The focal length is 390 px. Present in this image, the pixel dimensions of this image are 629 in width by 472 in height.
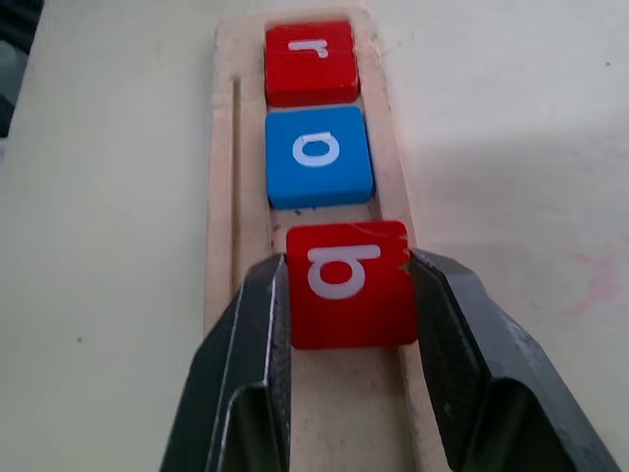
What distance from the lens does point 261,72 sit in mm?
138

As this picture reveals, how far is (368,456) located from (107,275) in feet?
0.294

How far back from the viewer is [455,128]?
128 mm

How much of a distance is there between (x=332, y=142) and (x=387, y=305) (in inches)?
2.11

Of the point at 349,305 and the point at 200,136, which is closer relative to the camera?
the point at 349,305

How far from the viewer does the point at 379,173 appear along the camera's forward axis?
0.119m

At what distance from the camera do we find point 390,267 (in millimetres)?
96

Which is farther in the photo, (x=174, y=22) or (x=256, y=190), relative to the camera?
(x=174, y=22)

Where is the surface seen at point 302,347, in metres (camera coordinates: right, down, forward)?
(-0.002, 0.027, 0.093)

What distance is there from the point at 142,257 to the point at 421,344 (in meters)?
0.085

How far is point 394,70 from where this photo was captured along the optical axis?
0.454ft

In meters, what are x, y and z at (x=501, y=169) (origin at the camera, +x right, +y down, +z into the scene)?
(0.060, -0.021, 0.122)

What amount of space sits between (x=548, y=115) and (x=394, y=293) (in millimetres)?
86

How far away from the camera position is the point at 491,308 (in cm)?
6.7

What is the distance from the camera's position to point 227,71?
14.1 cm

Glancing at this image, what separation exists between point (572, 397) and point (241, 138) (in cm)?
11.0

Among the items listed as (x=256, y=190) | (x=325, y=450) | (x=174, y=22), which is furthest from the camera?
(x=174, y=22)

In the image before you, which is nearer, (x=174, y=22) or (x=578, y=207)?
(x=578, y=207)

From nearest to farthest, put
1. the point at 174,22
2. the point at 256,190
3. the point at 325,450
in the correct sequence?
the point at 325,450 < the point at 256,190 < the point at 174,22

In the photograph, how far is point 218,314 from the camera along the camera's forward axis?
0.348 ft

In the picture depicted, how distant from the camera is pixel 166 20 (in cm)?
15.9

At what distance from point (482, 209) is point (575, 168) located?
1.32 inches

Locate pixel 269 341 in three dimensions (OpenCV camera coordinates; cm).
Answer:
(-0.7, 1.8, 6.4)
